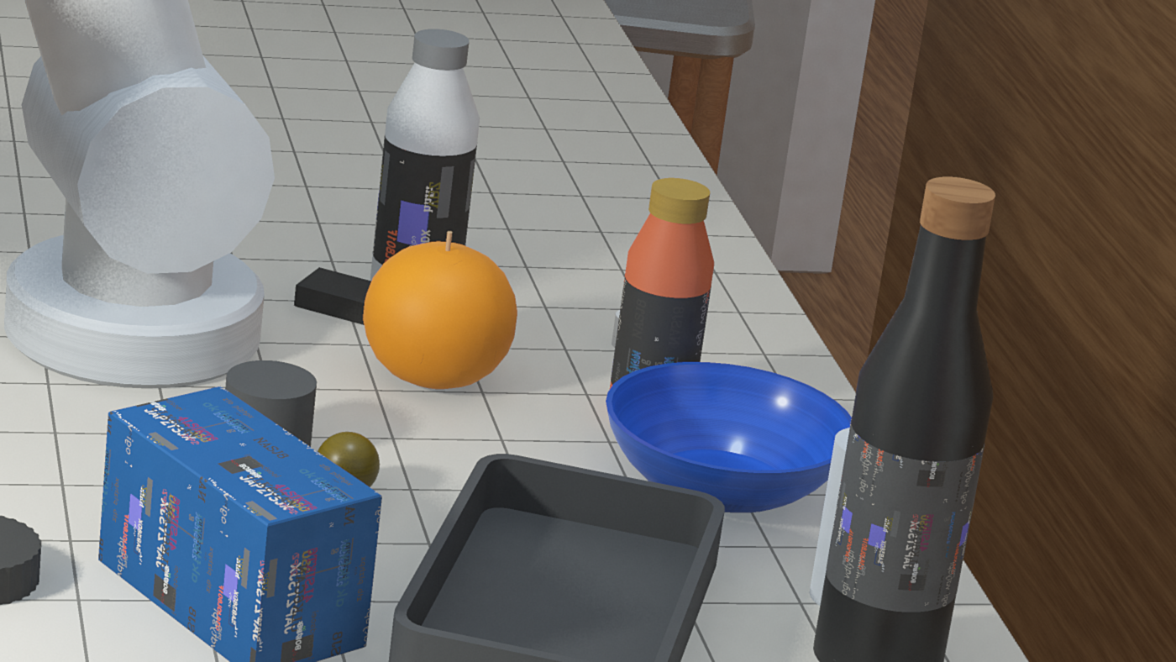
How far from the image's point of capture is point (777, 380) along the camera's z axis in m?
1.690

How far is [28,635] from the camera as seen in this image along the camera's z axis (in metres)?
1.438

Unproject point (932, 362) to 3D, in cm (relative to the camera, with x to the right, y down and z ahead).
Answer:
(14.9, 1.4, 142.9)

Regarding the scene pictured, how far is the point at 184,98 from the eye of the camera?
5.341 ft

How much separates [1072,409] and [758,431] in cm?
56.3

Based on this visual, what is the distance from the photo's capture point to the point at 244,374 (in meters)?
1.619

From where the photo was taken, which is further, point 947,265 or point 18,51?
point 18,51

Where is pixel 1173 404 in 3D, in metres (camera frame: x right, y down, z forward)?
(0.362, 0.045, 2.040)

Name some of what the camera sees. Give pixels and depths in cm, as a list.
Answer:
- bottle (914, 450): 143.8 cm
- box (238, 528): 141.2 cm

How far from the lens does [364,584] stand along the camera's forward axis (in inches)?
56.95

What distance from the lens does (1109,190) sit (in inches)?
84.54

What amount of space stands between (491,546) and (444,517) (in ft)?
0.126

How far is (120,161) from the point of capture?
1629 mm

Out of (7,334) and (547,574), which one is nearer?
(547,574)

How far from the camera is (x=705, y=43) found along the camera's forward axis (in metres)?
2.841

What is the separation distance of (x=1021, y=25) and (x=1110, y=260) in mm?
239

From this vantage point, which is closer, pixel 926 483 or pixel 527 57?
pixel 926 483

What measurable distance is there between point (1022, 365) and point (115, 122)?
86.7 centimetres
